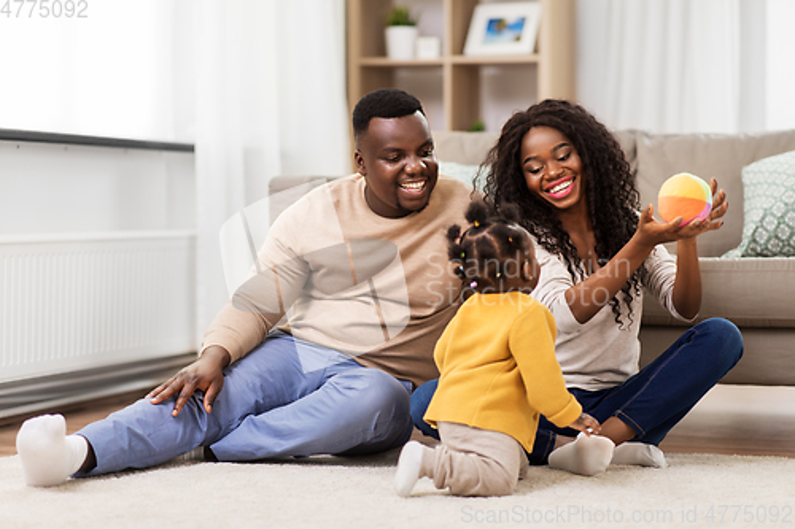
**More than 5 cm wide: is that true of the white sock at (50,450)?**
yes

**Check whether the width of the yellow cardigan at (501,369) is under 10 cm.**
no

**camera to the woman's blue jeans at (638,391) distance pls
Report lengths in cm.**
234.6 cm

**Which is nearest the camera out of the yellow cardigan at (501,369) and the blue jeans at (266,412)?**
the yellow cardigan

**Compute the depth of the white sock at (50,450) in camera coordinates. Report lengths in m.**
2.173 m

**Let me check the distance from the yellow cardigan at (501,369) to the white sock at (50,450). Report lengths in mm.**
777 mm

